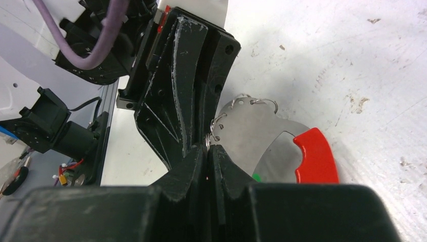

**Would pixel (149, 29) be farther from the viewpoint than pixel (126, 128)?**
Nope.

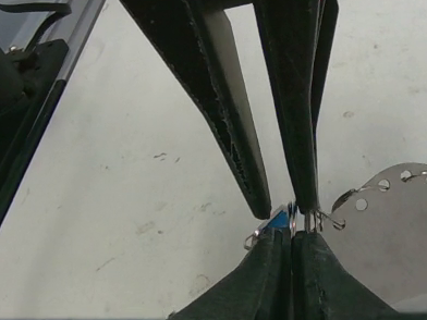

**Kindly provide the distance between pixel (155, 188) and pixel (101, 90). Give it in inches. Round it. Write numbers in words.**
Six inches.

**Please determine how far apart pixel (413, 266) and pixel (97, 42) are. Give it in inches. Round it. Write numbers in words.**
Sixteen inches.

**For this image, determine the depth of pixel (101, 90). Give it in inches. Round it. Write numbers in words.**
Seventeen inches.

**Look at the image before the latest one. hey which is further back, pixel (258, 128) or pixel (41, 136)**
Pixel (41, 136).

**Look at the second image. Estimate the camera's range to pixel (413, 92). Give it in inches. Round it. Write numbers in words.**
Twelve inches.

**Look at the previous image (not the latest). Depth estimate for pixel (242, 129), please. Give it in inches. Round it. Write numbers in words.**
Six inches.

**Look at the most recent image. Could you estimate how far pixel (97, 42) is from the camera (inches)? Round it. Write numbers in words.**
Twenty inches.

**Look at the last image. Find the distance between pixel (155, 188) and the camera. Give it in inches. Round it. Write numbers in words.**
Twelve inches.

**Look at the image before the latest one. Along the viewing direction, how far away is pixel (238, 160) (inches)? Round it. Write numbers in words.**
Six inches.

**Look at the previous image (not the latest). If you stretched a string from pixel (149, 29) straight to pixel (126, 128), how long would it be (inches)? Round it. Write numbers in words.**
Eleven inches.

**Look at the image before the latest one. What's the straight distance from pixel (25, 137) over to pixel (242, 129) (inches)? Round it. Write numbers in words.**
Fifteen inches.

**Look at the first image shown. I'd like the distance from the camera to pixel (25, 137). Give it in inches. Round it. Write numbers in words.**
Fourteen inches.

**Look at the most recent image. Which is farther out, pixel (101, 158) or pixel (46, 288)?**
Pixel (101, 158).

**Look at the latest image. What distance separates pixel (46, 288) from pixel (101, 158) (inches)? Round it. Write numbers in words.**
Four inches.

